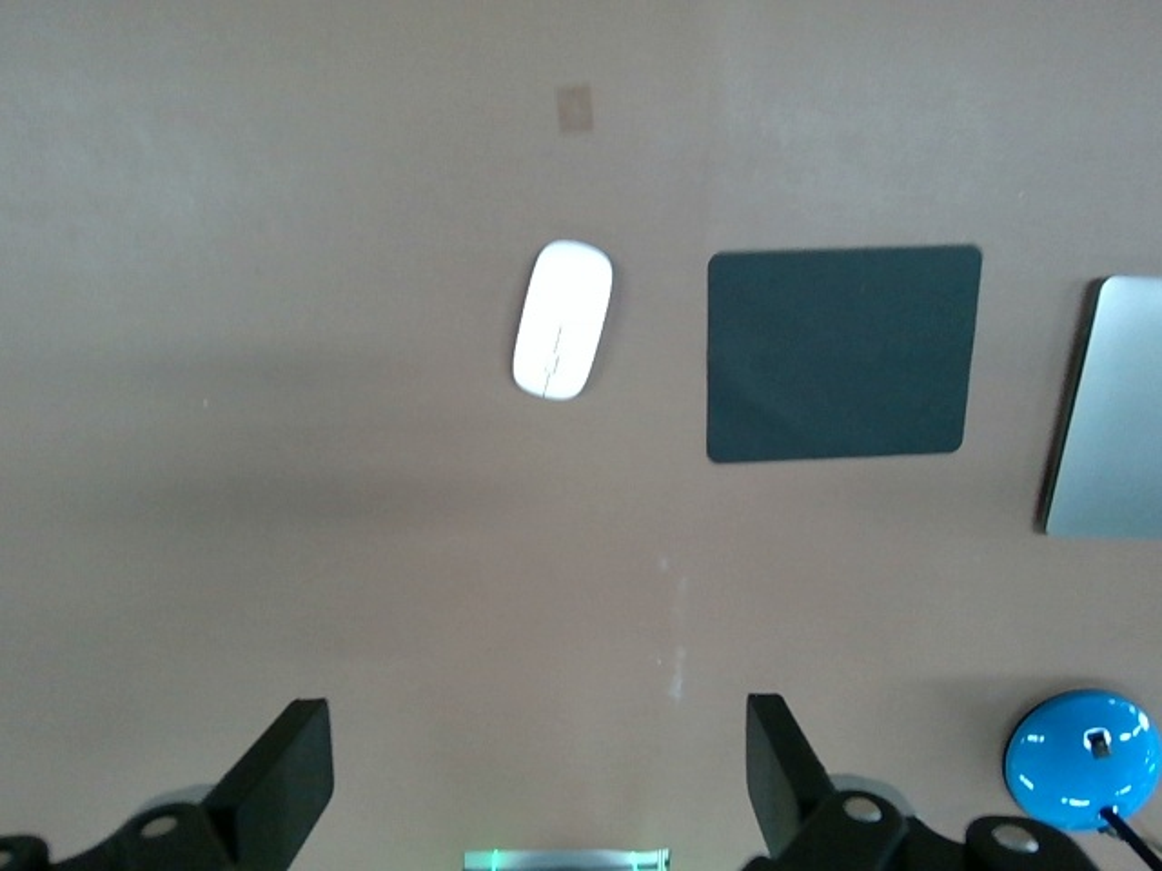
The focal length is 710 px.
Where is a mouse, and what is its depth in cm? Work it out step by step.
Location: (571, 285)
Edge pixels: (543, 396), (582, 242)
Size in pixels = √((582 - 543)² + (396 - 242)²) = 159 px
Real size ≈ 11.6 cm
Distance = focal length · real size / size in pixels = 710 · 11.6 / 159 = 51.8 cm
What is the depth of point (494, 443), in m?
0.558
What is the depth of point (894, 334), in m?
0.547
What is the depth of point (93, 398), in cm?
53.5
